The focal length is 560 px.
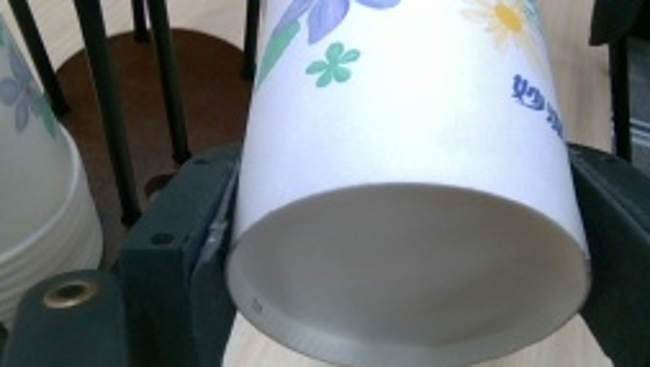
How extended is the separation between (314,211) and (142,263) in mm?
21

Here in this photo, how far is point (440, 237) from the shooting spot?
0.226ft

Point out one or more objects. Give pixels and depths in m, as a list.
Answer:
- white paper cup (399, 98): 0.067 m

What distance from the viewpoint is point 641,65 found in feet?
4.61

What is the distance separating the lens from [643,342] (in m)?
0.07

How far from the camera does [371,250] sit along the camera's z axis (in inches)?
2.84

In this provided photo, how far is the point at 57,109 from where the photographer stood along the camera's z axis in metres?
0.26

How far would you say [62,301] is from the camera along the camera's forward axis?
0.06 m

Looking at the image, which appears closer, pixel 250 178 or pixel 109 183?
pixel 250 178

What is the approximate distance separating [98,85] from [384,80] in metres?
0.13

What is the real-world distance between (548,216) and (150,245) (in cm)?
4.7

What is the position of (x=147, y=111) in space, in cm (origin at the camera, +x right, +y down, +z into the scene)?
(-8.5, -3.5, 26.8)

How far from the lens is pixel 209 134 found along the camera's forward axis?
0.26m

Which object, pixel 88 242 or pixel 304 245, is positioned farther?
pixel 88 242

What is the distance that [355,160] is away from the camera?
64 mm

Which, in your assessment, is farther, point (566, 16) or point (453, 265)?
point (566, 16)

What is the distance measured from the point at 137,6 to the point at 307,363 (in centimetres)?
19.6

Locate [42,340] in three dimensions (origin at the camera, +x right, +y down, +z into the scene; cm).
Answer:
(-2.9, 1.6, 5.9)
